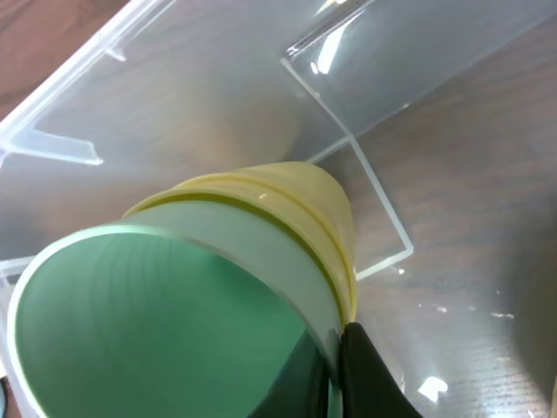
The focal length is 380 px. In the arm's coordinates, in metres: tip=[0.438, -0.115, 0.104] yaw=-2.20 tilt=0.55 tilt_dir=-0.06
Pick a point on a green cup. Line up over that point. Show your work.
Green cup: at (154, 331)
Spot straight below the gripper: (390, 274)
Error right in the image ≈ -0.063 m
Error up in the image ≈ -0.007 m
Image right, in the arm's axes = (cos(yaw), sin(yaw)) = (cos(-2.20), sin(-2.20)) = (-0.589, -0.808)
Image up, in the arm's axes = (-sin(yaw), cos(yaw)) = (0.808, -0.589)
Move = error right * image right + error up * image up = -0.063 * (-0.589, -0.808) + (-0.007) * (0.808, -0.589) = (0.031, 0.055) m
New position = tip + move = (0.438, -0.115) + (0.031, 0.055) = (0.469, -0.060) m
Distance to move = sqrt(0.031^2 + 0.055^2) = 0.063 m
Already lined up (within 0.02 m)? 0.063 >= 0.02, so no
